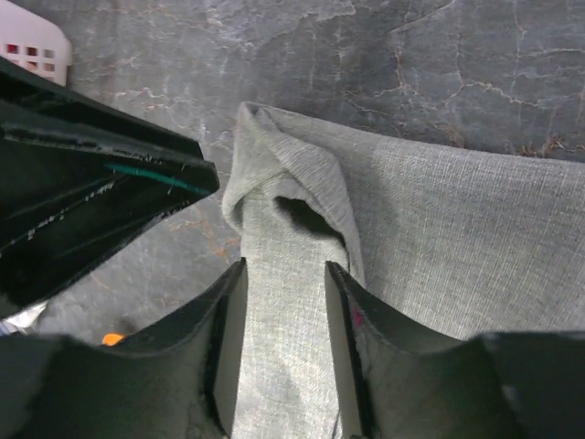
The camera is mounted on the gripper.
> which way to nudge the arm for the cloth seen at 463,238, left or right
From what I can see, right.
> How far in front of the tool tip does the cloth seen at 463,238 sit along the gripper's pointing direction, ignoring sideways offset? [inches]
Roughly 0.4 in ahead of the tips.
